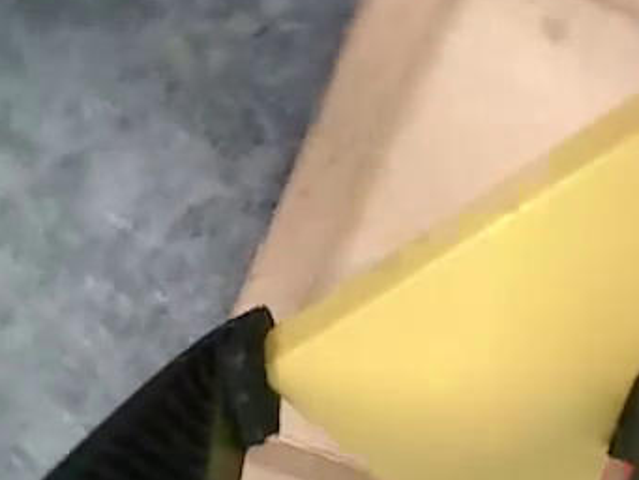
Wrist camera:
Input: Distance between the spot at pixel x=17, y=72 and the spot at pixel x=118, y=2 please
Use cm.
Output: My estimate is 2.1 cm.
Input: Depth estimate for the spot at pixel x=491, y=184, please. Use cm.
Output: 14.4 cm.
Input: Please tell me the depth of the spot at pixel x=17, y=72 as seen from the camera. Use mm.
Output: Somewhere near 142 mm.
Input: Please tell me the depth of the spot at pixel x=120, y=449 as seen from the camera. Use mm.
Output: That's 97 mm.
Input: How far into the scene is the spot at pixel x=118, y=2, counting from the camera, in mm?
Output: About 135 mm from the camera.
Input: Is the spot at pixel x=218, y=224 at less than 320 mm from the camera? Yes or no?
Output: yes
